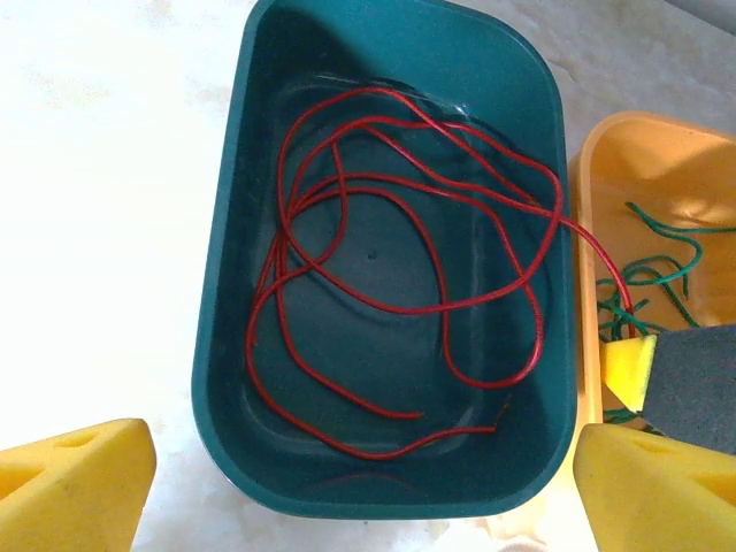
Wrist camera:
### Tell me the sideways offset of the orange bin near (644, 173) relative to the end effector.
Right by 18.6 centimeters.

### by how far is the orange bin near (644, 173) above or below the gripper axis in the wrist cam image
Up by 0.5 centimeters.

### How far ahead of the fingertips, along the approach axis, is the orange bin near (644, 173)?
Roughly 23.1 centimeters.

